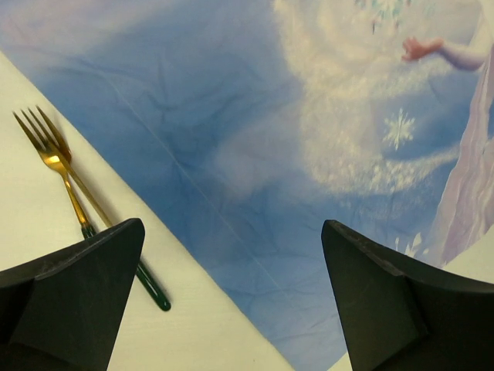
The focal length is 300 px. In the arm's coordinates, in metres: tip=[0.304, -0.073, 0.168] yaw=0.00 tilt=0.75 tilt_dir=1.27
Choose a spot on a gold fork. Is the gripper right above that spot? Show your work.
Gold fork: at (49, 152)
Where the gripper would land: (196, 181)
Gap right in the picture ≈ -0.126 m
Gap up in the picture ≈ 0.029 m
Picture right, in the arm's axes = (cos(yaw), sin(yaw)) = (cos(0.00), sin(0.00)) = (1.000, 0.000)
Picture up, in the arm's axes = (-sin(yaw), cos(yaw)) = (0.000, 1.000)
Move = gap right × picture right + gap up × picture up = -0.126 × (1.000, 0.000) + 0.029 × (0.000, 1.000) = (-0.126, 0.029) m
Goal = tip + move = (0.304, -0.073) + (-0.126, 0.029) = (0.178, -0.044) m
Length of the move = √((-0.126)² + 0.029²) = 0.129 m
Lined up (within 0.02 m)? 0.129 ≥ 0.02, so no
